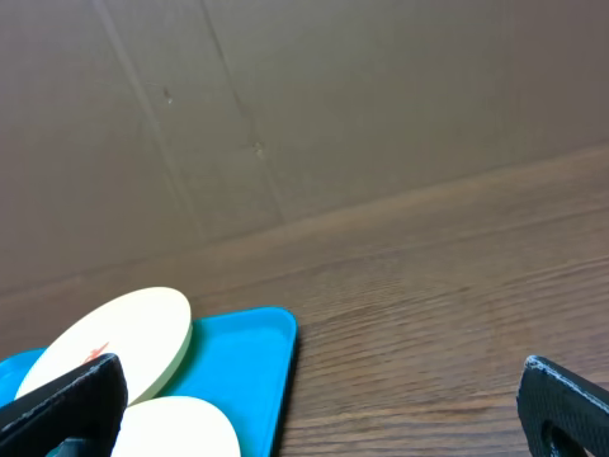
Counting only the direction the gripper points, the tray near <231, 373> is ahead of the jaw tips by twenty-two centimetres.
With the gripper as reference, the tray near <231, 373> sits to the left.
